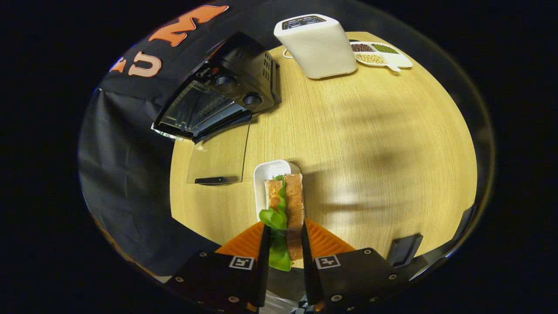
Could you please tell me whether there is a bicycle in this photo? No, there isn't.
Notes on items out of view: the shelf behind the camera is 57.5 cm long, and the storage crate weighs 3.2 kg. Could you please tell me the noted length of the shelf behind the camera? 57.5 cm
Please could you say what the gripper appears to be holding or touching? The gripper appears to be holding a piece of bread with green leaves beside it.
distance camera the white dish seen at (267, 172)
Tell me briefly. Close to 0.238 metres.
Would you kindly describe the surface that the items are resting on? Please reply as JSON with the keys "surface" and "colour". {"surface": "wood-grain tabletop", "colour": "light tan"}
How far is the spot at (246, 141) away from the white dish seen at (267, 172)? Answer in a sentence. I get 0.128 metres.
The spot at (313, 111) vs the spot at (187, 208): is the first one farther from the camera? No
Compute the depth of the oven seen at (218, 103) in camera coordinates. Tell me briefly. Roughly 0.343 metres.
